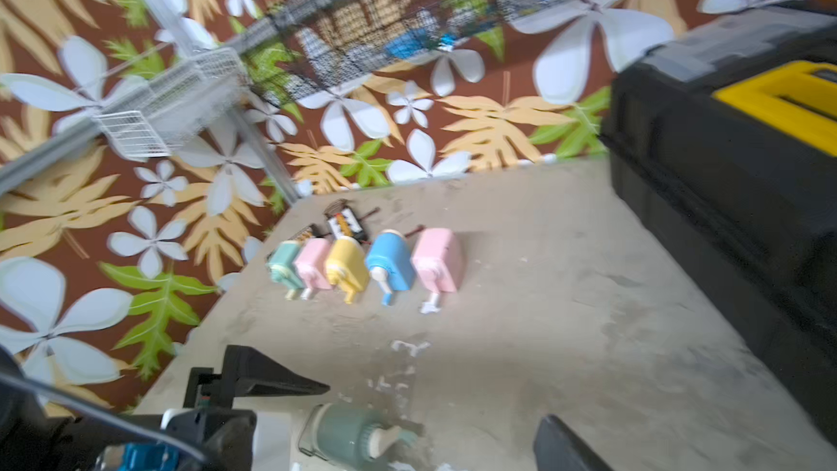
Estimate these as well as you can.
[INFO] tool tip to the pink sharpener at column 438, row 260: 14.9 inches.
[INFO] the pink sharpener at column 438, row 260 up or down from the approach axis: Down.
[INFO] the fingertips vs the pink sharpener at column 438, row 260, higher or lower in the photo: Lower.
